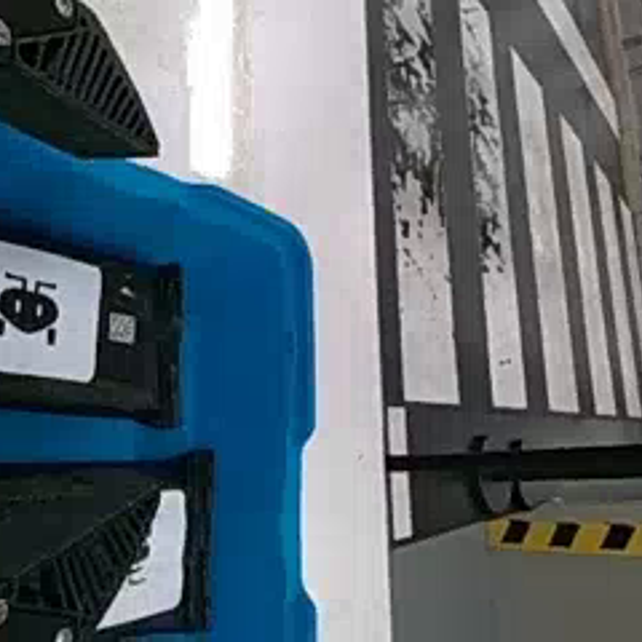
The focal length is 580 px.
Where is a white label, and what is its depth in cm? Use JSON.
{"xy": [20, 295], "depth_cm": 24.1}
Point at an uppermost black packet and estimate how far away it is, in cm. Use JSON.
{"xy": [129, 389], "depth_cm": 28.0}
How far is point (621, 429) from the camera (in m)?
4.336
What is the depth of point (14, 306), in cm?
23.9
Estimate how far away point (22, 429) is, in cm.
26.3
